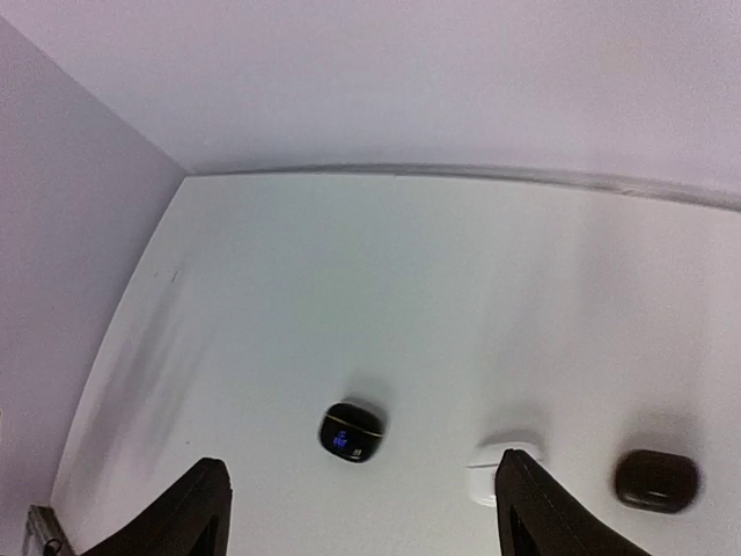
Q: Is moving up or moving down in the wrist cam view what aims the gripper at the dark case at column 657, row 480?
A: Down.
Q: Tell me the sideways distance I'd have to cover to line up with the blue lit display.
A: Left: 1.5 centimeters.
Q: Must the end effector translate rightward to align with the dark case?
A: Yes.
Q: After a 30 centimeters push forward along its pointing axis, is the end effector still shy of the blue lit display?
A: No.
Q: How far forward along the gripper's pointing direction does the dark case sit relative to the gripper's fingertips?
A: 4.9 centimeters.
